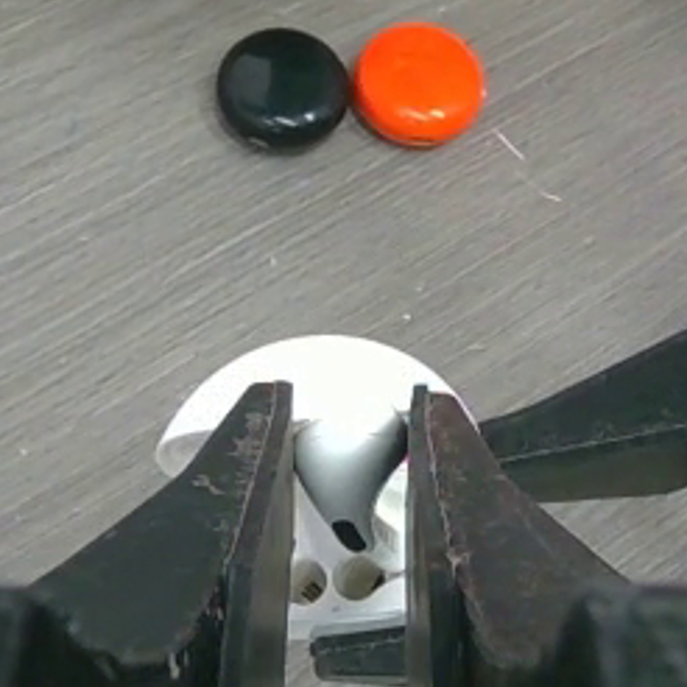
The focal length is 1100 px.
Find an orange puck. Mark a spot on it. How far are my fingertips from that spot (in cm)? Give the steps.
Where the fingertips would meet: at (338, 413), depth ≈ 14.9 cm
Orange puck: at (420, 76), depth ≈ 40.7 cm
Forward = object depth − fingertip depth = 40.7 − 14.9 = 25.8 cm
Right of the fingertips ≈ 2.6 cm
Down from the fingertips ≈ -9.6 cm
Distance = √(forward² + right² + down²) = √(25.8² + 2.6² + (-9.6)²) = 27.7 cm
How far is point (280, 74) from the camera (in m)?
0.398
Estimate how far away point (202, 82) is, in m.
0.414
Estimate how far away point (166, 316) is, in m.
0.374
